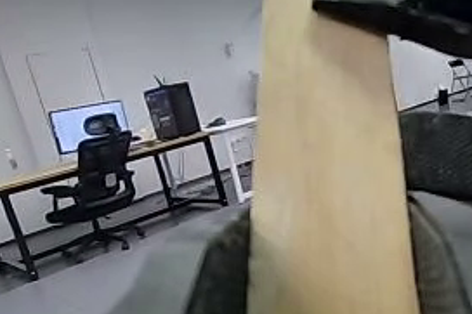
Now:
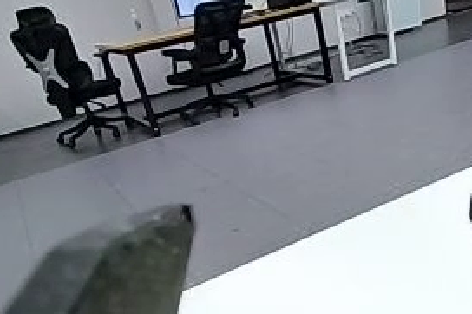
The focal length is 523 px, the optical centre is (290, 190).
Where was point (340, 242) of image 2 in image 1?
out of view
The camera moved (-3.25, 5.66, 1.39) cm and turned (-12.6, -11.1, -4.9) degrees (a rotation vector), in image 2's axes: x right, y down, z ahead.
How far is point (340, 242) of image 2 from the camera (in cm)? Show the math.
In image 1: out of view, so can't triangulate
Estimated depth ≈ 48.2 cm
